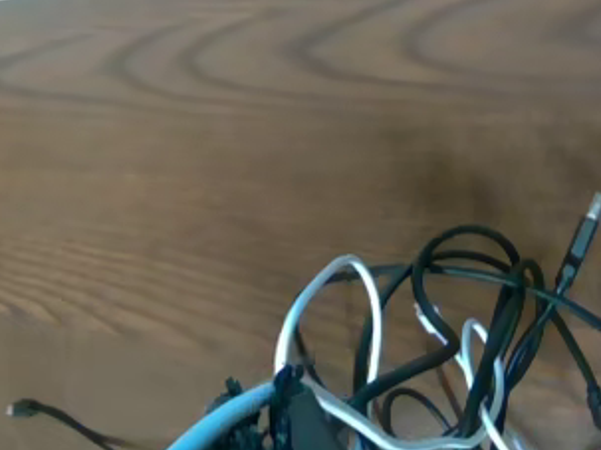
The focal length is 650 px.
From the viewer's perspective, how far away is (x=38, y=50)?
2.188ft

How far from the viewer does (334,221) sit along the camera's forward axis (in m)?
0.475

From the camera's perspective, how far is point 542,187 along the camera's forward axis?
42.1cm

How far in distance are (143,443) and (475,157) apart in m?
0.328

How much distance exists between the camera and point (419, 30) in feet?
1.582

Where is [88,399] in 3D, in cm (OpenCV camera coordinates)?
(-17.9, 14.7, 53.2)

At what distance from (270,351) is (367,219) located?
11.9 centimetres

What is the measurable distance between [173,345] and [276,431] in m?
0.445

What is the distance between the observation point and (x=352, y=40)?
0.504 metres

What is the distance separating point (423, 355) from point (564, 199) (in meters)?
0.131

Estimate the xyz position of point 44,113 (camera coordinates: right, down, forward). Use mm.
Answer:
(-263, -114, 640)

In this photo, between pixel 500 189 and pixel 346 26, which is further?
pixel 346 26

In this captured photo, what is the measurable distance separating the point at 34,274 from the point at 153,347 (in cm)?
16.2

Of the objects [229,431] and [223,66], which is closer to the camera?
[229,431]

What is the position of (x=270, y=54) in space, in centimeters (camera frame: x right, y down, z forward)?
(-2.6, -14.3, 53.5)

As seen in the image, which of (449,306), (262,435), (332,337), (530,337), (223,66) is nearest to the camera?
(262,435)

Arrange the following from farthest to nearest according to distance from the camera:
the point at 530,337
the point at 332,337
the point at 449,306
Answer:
the point at 332,337 → the point at 449,306 → the point at 530,337

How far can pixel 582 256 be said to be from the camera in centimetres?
40.0

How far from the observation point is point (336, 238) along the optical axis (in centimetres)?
47.1

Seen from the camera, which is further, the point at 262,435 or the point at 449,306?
the point at 449,306

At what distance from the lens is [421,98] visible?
1.538 feet

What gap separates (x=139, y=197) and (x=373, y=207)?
215 mm

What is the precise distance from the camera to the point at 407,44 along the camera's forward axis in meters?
0.484
